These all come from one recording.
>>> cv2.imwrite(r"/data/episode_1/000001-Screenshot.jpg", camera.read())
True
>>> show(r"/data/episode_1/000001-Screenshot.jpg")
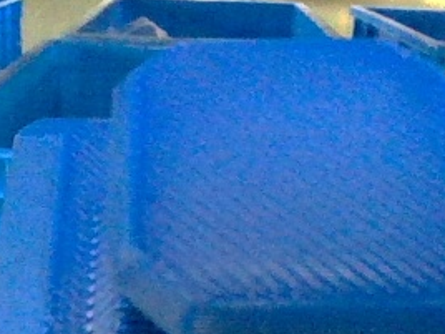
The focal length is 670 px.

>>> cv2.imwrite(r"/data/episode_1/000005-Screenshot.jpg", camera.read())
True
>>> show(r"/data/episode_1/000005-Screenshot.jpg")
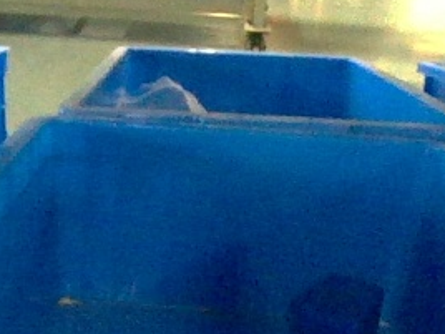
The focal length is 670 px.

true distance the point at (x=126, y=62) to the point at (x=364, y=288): 52.4cm
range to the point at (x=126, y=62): 92.2cm
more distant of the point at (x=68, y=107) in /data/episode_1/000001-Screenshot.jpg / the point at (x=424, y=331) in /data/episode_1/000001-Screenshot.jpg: the point at (x=68, y=107) in /data/episode_1/000001-Screenshot.jpg
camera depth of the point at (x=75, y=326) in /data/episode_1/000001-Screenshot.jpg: 7.2cm
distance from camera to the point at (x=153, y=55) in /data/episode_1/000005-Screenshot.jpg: 97.9cm
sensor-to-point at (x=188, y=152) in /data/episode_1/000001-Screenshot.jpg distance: 7.6cm
